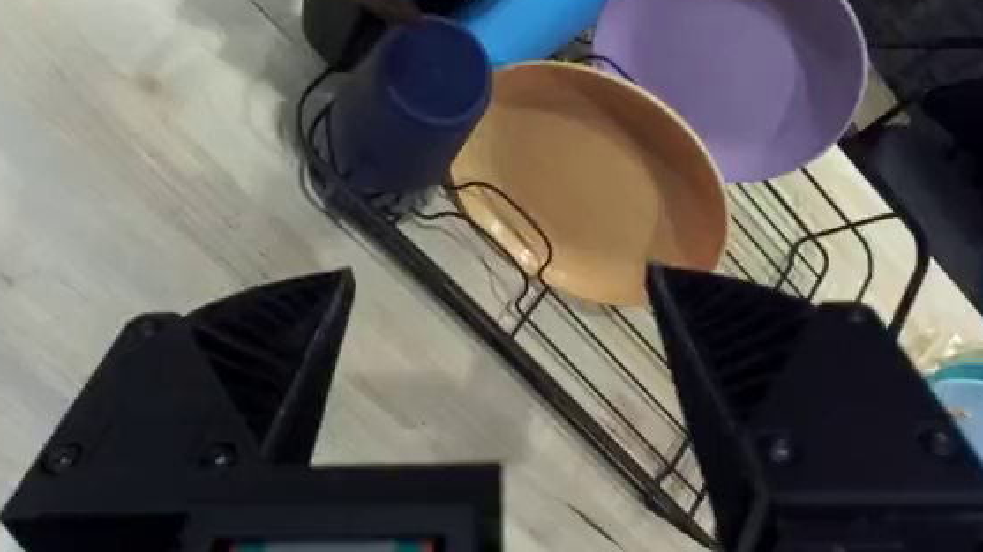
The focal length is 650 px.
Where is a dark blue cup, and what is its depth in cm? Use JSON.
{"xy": [410, 103], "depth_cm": 27.3}
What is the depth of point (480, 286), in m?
0.446
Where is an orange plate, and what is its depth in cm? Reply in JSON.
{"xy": [583, 147], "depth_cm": 37.3}
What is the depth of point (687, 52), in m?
0.447
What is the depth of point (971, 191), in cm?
141.9
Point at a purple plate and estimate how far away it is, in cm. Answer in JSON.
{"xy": [727, 25], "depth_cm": 42.3}
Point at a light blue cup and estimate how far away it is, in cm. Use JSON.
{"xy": [537, 2], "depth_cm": 40.0}
